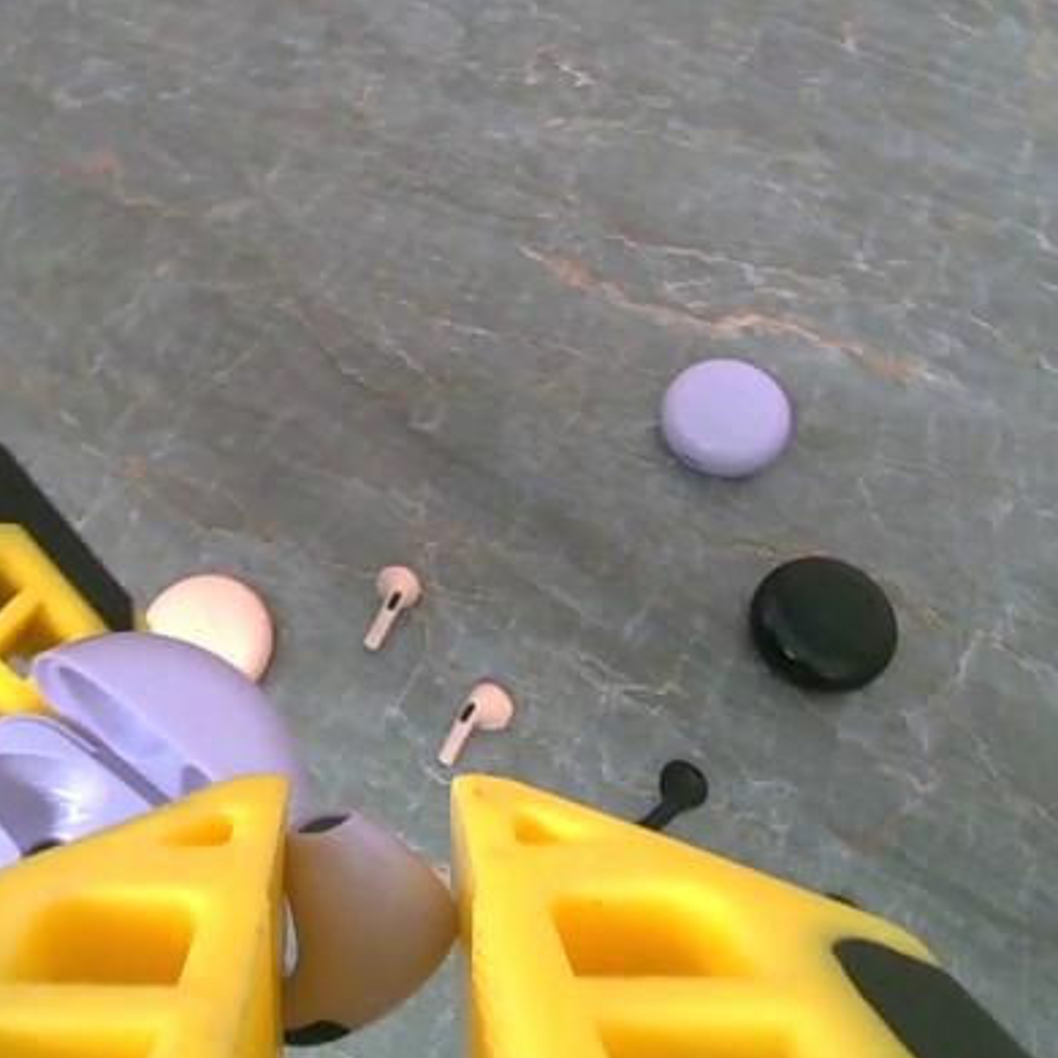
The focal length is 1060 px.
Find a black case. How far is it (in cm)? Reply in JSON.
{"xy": [826, 625], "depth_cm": 36.6}
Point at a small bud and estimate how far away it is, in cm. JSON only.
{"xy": [367, 918], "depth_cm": 8.5}
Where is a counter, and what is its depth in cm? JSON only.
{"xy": [581, 109], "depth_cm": 52.9}
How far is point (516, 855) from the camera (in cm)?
7.4
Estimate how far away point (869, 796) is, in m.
0.35
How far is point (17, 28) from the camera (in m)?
0.60
